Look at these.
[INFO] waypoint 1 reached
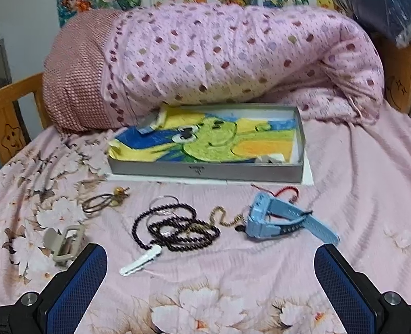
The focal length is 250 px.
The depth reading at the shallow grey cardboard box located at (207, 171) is thirty-eight centimetres.
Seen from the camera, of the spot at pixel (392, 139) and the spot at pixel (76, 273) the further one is the spot at pixel (392, 139).
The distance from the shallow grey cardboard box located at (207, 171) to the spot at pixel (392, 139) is thirty-seven centimetres.
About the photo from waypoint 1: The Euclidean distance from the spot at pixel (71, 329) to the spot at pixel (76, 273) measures two centimetres.
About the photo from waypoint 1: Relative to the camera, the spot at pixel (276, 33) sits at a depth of forty-six centimetres.
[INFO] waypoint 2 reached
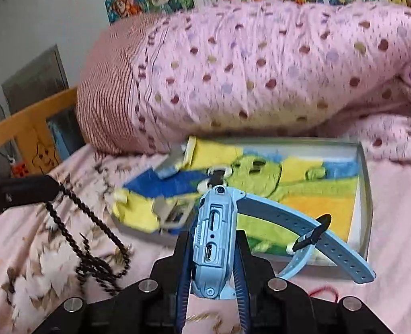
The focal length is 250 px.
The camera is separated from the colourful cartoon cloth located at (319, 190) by thirty-three centimetres.
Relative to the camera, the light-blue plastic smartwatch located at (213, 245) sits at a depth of ten centimetres.
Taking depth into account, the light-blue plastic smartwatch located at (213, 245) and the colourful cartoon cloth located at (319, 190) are twenty-eight centimetres apart.
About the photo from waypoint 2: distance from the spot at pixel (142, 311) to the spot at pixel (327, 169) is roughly thirty-seven centimetres
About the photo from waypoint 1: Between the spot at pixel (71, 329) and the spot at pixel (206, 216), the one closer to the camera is the spot at pixel (71, 329).
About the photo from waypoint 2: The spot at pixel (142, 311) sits seven centimetres from the camera.
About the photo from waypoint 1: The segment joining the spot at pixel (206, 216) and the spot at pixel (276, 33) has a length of forty-one centimetres.
